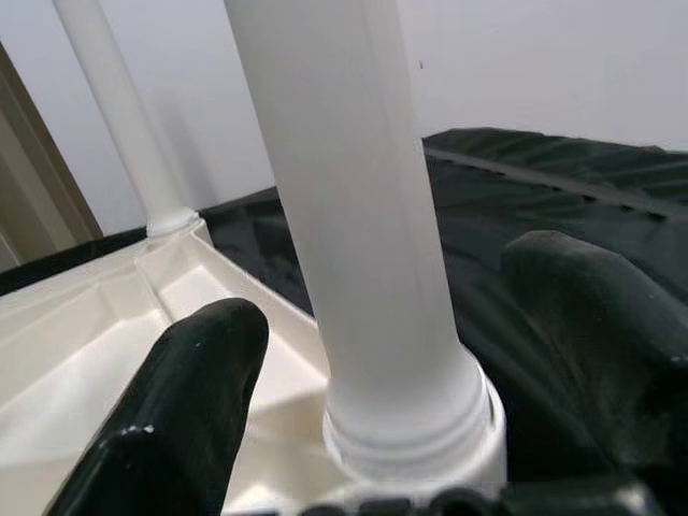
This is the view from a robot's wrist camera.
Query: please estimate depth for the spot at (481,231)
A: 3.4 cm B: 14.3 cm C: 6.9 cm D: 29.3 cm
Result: D
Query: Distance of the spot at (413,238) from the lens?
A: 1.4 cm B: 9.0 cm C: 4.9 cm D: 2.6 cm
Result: B
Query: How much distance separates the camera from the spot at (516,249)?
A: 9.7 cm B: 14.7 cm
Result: A
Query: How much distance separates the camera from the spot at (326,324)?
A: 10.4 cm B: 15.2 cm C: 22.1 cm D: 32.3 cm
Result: A
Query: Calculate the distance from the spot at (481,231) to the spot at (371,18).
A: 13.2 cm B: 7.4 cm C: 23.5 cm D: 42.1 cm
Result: C
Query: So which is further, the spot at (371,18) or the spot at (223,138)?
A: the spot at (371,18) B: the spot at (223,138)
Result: B
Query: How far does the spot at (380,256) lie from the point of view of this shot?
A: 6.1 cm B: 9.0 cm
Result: B
